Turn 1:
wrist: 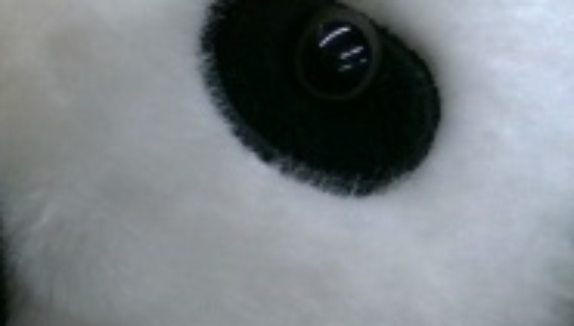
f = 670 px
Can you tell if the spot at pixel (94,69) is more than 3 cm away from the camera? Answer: Yep.
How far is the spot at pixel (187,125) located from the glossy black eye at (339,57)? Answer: 1.7 cm.
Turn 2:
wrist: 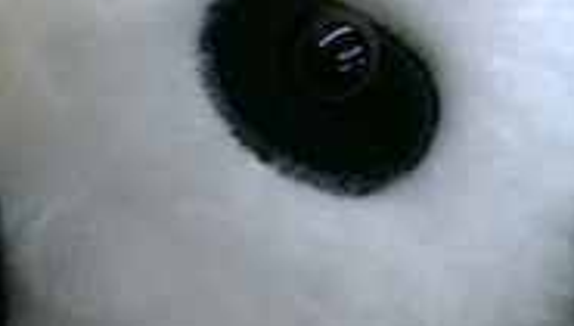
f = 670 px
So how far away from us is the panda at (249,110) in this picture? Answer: 7.3 cm.
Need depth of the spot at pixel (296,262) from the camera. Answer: 7.0 cm.
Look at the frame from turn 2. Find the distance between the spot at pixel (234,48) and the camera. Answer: 7.2 cm.
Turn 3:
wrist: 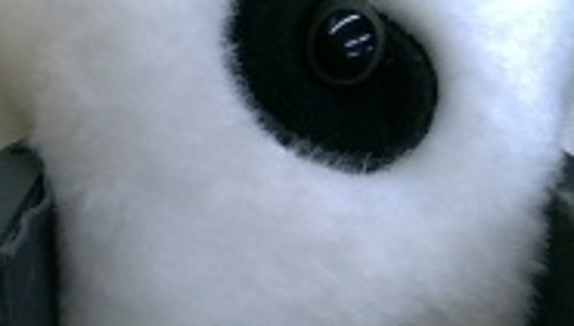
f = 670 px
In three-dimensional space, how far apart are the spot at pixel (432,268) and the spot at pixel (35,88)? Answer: 5.3 cm.
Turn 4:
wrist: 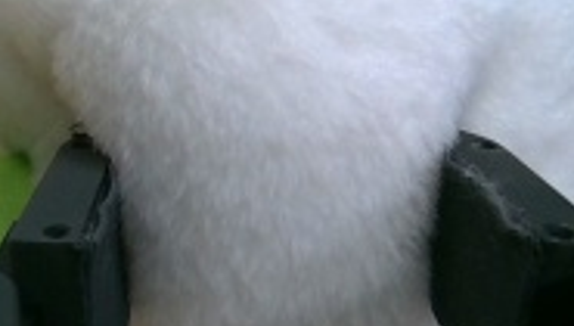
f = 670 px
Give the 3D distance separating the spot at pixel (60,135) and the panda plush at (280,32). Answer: 4.3 cm.
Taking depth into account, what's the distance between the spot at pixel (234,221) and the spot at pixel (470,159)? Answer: 3.2 cm.
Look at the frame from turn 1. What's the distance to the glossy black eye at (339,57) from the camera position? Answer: 7.1 cm.
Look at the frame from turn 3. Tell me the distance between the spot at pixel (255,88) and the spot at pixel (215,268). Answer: 2.3 cm.
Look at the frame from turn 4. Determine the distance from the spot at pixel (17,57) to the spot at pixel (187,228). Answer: 4.4 cm.
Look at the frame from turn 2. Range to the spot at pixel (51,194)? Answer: 7.5 cm.
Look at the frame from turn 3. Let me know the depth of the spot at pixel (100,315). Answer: 7.9 cm.
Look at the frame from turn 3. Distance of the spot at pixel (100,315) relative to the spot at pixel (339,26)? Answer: 4.6 cm.
